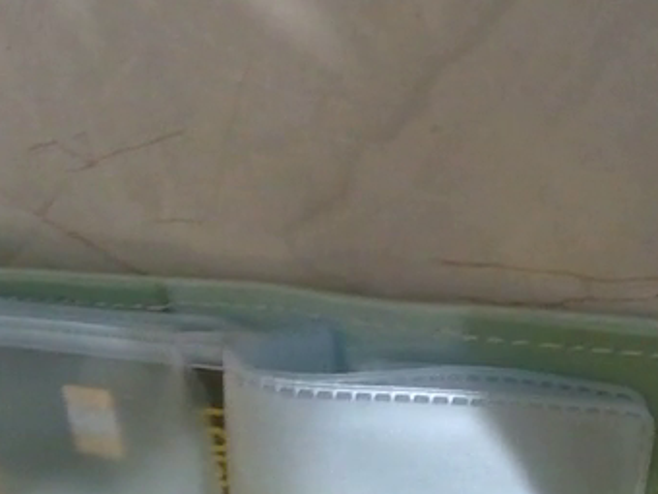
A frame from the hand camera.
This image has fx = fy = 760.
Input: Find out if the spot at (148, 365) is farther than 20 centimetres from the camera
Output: Nope
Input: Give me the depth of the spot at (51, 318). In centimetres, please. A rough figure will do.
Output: 11 centimetres
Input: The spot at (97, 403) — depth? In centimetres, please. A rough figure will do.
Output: 11 centimetres
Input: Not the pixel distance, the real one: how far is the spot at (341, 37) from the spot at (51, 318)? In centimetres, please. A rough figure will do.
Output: 6 centimetres
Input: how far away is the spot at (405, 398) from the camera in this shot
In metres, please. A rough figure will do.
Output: 0.08 metres
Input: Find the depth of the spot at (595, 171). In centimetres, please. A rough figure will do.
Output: 8 centimetres
